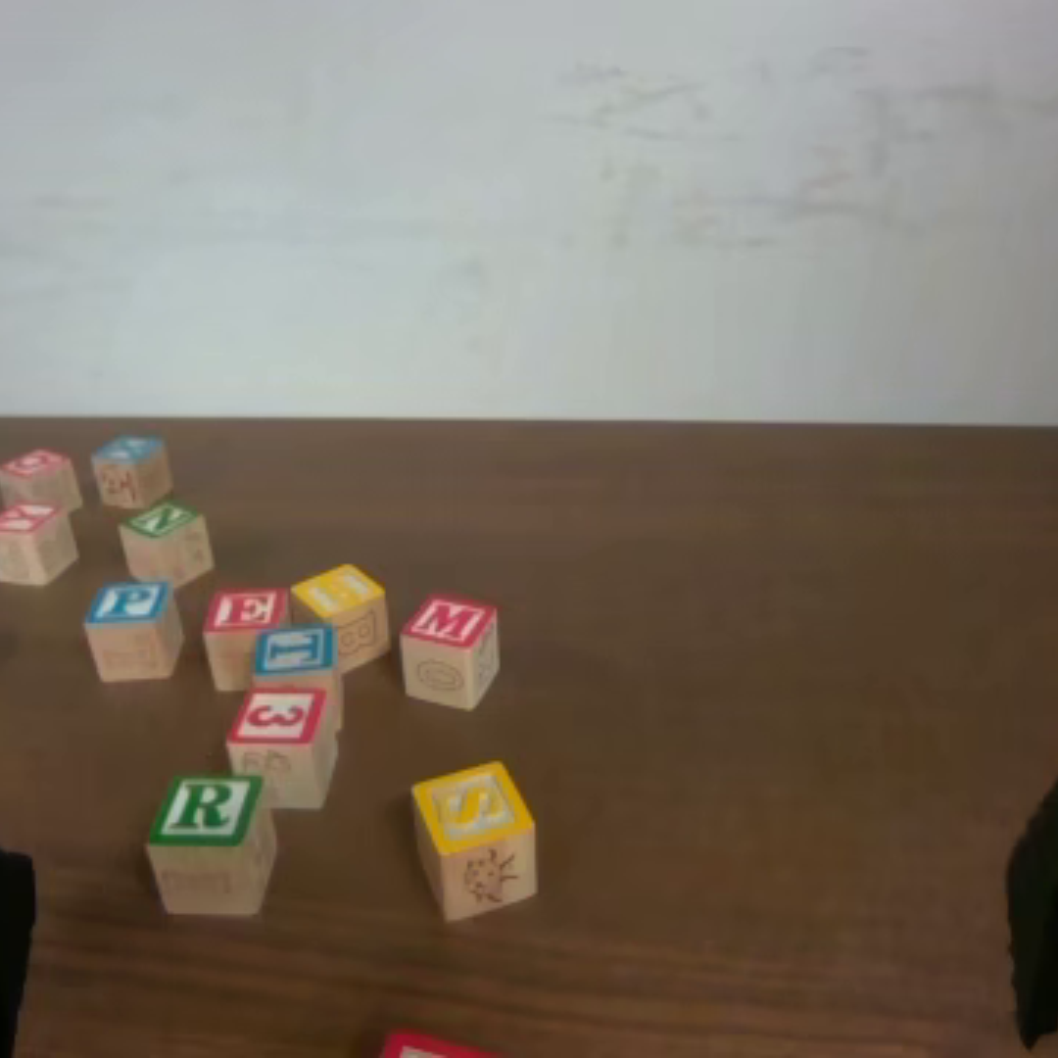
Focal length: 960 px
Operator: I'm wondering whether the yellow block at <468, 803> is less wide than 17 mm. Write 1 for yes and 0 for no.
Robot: 0
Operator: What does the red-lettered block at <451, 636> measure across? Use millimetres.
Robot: 37 mm
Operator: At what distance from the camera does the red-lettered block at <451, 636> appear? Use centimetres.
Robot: 37.3 cm
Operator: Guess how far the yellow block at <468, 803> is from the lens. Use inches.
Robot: 11.6 in
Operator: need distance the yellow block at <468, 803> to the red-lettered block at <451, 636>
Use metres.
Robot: 0.090 m
